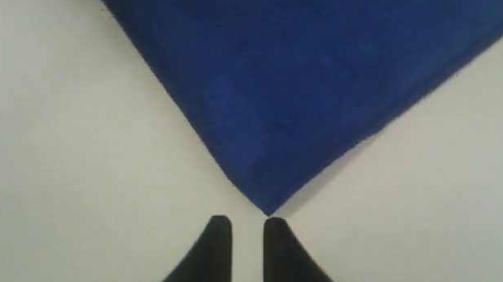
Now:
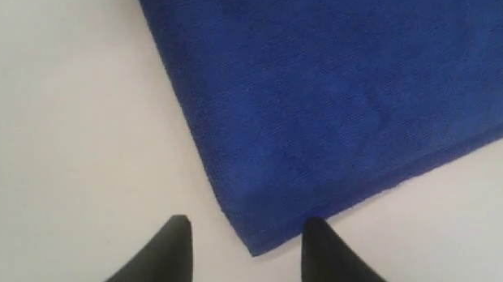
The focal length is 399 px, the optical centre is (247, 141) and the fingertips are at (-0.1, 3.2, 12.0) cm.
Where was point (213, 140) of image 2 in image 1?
[211, 126]
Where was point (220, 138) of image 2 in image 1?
[216, 124]
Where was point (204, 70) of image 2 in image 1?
[190, 70]
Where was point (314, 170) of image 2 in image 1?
[303, 131]
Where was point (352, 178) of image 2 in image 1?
[338, 131]
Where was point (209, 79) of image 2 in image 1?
[196, 76]
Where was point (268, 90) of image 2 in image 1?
[246, 73]
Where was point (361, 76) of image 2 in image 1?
[325, 41]
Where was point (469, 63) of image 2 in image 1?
[420, 7]
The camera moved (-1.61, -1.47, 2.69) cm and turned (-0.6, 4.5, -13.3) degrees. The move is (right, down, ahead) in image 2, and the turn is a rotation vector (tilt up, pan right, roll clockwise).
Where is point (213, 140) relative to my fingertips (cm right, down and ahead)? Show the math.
In image 1: (211, 126)
Lens distortion: small
Corrected for the turn = (211, 126) rotated by (0.6, -4.5, 13.3) degrees = (184, 110)
Parallax in y = 110 − 140 = -30 px
Pixels from centre = 110 − 141 = -31 px
Depth = (focal length × move down − pixels from centre × move ahead) / parallax = (399 × (-1.47) − (-31) × 2.69) / (-30) = (-586.53 − (-83.39)) / (-30) = -503.14 / (-30) = 16.8 cm
Right of the camera = (x − centre x) × depth / focal length = (213 − 247) × 16.8 / 399 = -1.4 cm
Down from the camera = (y − centre y) × depth / focal length = (140 − 141) × 16.8 / 399 = 0.0 cm
Offset = (right, down, depth) − fingertips = (-1.4, 0.0, 16.8) − (-0.1, 3.2, 12.0) = (-1.3, -3.2, 4.8) cm
Would the fingertips close on that exact spot? no
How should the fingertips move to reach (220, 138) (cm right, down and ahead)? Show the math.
In image 1: (216, 124)
Lens distortion: small
Corrected for the turn = (216, 124) rotated by (0.6, -4.5, 13.3) degrees = (190, 109)
Parallax in x = 190 − 220 = -30 px
Pixels from centre = 190 − 247 = -57 px
Depth = (focal length × move right − pixels from centre × move ahead) / parallax = (399 × (-1.61) − (-57) × 2.69) / (-30) = (-642.39 − (-153.33)) / (-30) = -489.06 / (-30) = 16.3 cm
Right of the camera = (x − centre x) × depth / focal length = (220 − 247) × 16.3 / 399 = -1.1 cm
Down from the camera = (y − centre y) × depth / focal length = (138 − 141) × 16.3 / 399 = -0.1 cm
Offset = (right, down, depth) − fingertips = (-1.1, -0.1, 16.3) − (-0.1, 3.2, 12.0) = (-1.0, -3.3, 4.3) cm
Would the fingertips close on that exact spot? no
